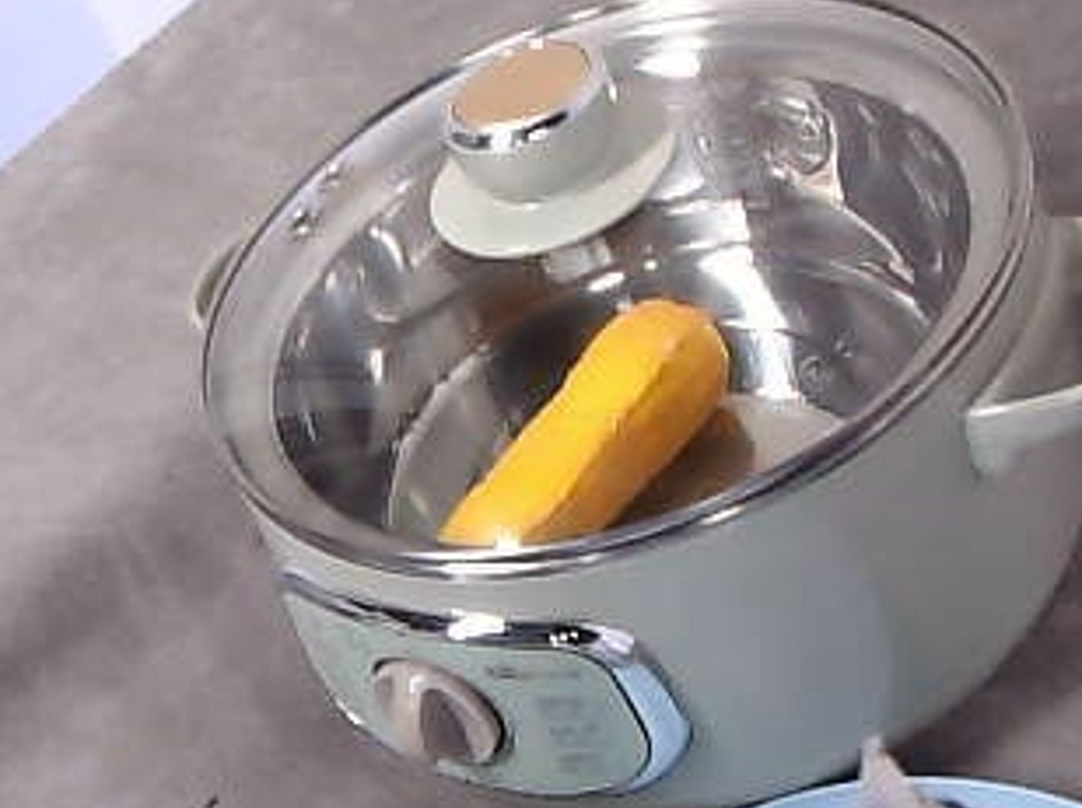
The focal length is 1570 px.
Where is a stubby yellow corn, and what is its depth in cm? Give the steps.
Position in the image: (586, 421)
Edge pixels: (547, 399), (639, 491)
Apparent span = √((639 − 547)² + (491 − 399)²) = 130 px
Real span ≈ 4.0 cm
Depth = focal length × real span ÷ apparent span = 1570 × 4.0 ÷ 130 = 48.3 cm
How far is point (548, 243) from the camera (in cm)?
41.8
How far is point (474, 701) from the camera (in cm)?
41.6
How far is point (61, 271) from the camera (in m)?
0.843
